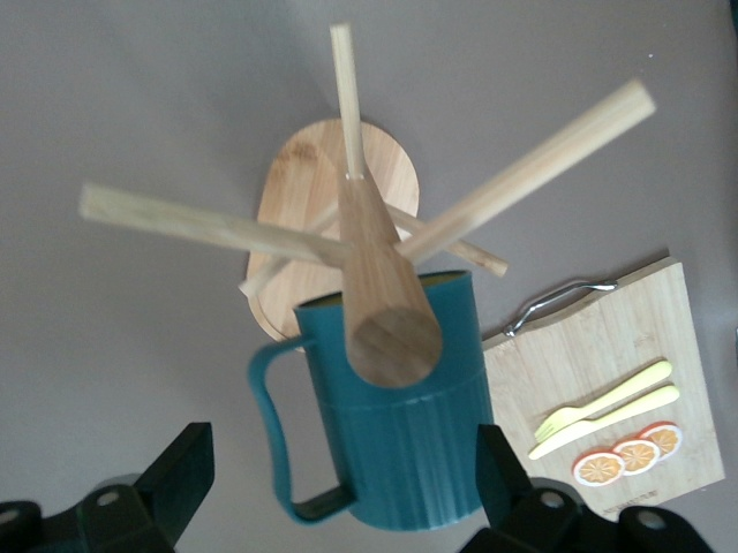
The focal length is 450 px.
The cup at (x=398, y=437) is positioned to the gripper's right.
